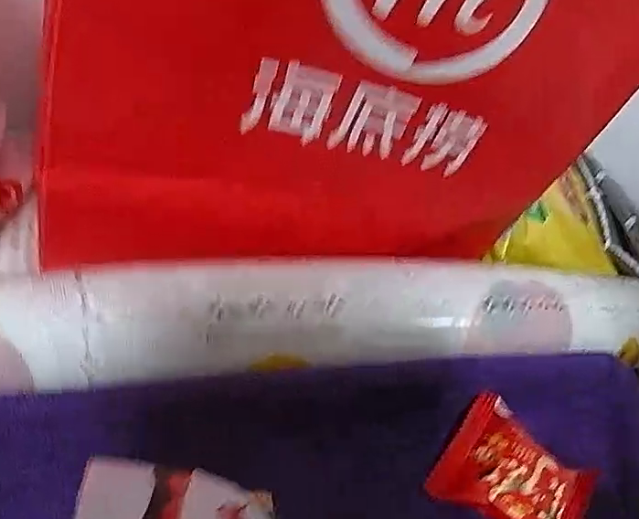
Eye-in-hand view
1. how far between the spot at pixel <615, 266> and the spot at pixel <26, 121>
a. 32.5 inches
b. 146.7 inches
c. 15.3 inches
d. 69.1 inches
c.
2. how far between the spot at pixel <470, 82> and the spot at pixel <28, 203>
a. 7.5 inches
b. 13.3 inches
a.
3. how far between the spot at pixel <9, 467> and the spot at pixel <511, 457>
a. 3.5 inches
b. 7.2 inches
c. 10.3 inches
d. 5.0 inches
b.
4. farther from camera: the spot at pixel <511, 457> or the spot at pixel <615, 266>?
a. the spot at pixel <615, 266>
b. the spot at pixel <511, 457>
a.
5. From the camera, how far is the spot at pixel <470, 82>?
a. 3.8 inches
b. 7.8 inches
b.
6. Camera distance of the spot at pixel <28, 203>?
a. 9.0 inches
b. 5.8 inches
a.
7. How much farther off is the spot at pixel <26, 121> than the spot at pixel <328, 340>?
a. 4.4 inches
b. 2.2 inches
b.
8. Tell me the distance between the camera and the spot at pixel <9, 467>.
a. 5.1 inches
b. 9.3 inches
c. 17.0 inches
d. 31.1 inches
a.
